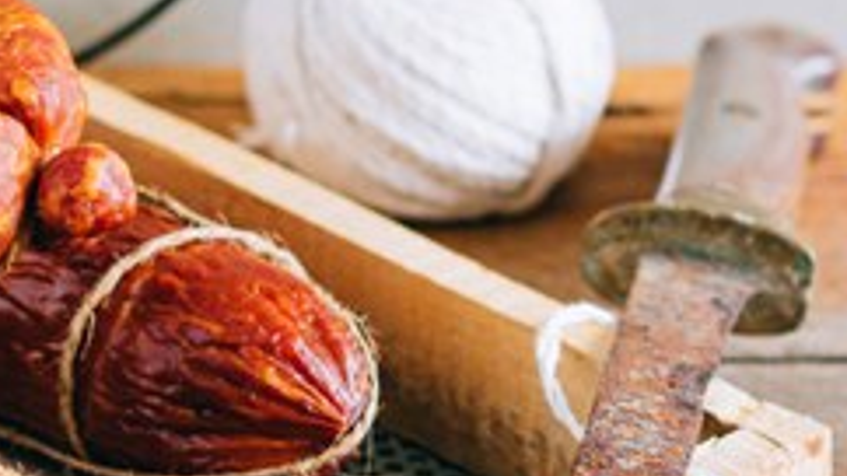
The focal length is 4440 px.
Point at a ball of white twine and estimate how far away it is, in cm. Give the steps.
Position in the image: (428, 61)
Endpoints: (246, 40), (610, 82)
Size in the image = sqrt((610 - 246)**2 + (82 - 40)**2) = 366 px
Actual size ~ 8.9 cm
Depth = focal length * actual size / size in the image = 4440 * 8.9 / 366 = 108.0 cm
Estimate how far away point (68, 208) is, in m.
0.868
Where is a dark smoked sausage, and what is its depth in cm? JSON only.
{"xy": [8, 341], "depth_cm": 88.2}
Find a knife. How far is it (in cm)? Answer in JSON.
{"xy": [698, 271], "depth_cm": 97.0}
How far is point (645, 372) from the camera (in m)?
0.891
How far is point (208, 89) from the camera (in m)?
1.215
